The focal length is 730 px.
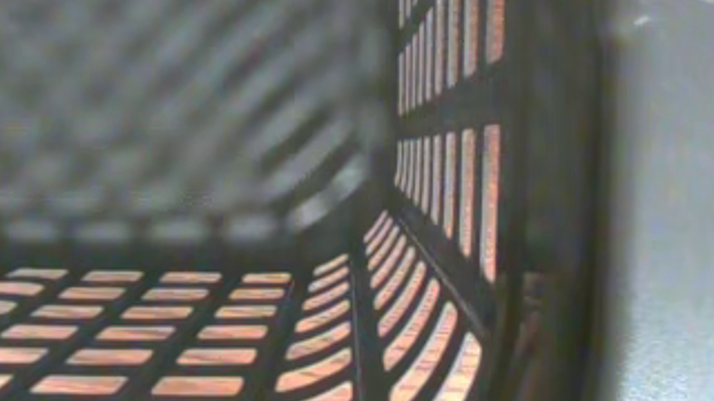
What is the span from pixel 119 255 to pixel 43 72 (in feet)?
0.307

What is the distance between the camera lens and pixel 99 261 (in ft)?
1.104

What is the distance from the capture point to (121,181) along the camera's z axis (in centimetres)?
33.4

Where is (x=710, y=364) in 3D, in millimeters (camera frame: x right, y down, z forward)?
(36, 17, 78)

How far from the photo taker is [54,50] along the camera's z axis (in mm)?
331

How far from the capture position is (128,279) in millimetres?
323

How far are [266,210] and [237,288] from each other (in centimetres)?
4.1

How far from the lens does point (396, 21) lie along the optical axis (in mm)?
322

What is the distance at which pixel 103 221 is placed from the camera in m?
0.336

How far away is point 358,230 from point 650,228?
25.4 centimetres

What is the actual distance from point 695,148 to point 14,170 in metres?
0.327

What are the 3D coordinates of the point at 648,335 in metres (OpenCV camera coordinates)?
(0.030, 0.014, 0.078)

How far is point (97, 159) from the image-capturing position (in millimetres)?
334

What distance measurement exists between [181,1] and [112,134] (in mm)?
69

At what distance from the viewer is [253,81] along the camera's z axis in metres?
0.328

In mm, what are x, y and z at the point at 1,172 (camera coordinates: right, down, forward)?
(-173, -14, 337)

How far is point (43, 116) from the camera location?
33.4cm
